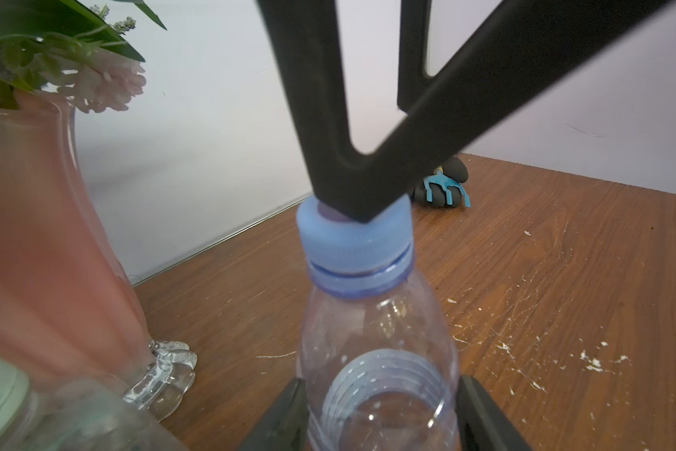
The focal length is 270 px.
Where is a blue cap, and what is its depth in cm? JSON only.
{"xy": [350, 247], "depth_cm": 6.9}
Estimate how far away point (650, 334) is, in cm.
25.1
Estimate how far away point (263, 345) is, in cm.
28.1
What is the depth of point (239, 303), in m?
0.331
